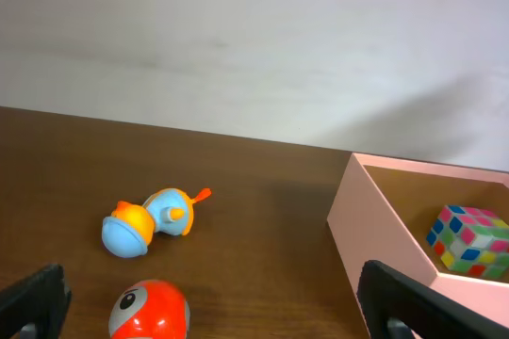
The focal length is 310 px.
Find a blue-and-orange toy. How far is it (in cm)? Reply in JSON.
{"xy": [164, 216], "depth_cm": 32.9}
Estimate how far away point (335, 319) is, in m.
0.284
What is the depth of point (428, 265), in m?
0.217
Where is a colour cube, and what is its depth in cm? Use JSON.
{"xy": [472, 239], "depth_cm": 32.2}
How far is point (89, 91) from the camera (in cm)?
60.9
